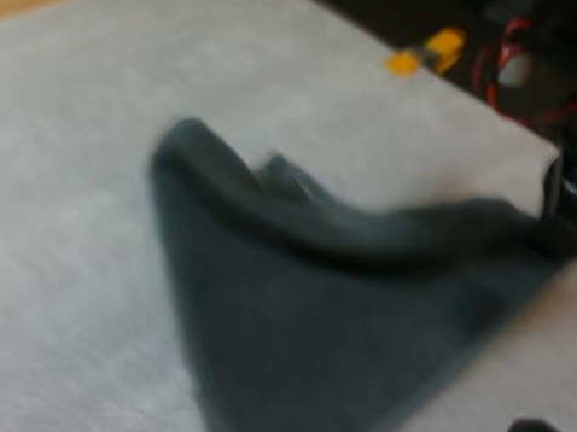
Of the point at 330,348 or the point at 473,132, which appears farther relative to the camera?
the point at 473,132

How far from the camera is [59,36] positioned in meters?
0.670

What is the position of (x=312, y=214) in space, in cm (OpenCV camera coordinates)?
(1.8, -0.1, 55.6)

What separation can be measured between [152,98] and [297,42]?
0.176 m

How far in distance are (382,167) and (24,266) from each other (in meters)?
0.298

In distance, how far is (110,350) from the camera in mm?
454

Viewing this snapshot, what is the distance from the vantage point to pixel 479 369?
0.490 meters

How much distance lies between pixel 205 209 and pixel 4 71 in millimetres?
223

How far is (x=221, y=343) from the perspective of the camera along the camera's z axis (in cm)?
46.7

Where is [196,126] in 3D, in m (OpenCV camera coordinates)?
(-0.076, -0.074, 0.611)

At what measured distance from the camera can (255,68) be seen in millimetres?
691

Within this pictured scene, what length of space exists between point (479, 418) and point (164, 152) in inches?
12.02

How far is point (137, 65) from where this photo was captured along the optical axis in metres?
0.657

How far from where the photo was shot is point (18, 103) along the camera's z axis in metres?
0.599

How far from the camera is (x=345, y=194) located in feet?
1.940

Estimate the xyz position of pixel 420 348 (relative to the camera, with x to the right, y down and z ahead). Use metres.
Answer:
(0.088, 0.089, 0.489)

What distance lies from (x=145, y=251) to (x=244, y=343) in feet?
0.334

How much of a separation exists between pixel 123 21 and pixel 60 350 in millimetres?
370

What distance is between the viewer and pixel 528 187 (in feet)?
2.108

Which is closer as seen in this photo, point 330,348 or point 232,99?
point 330,348
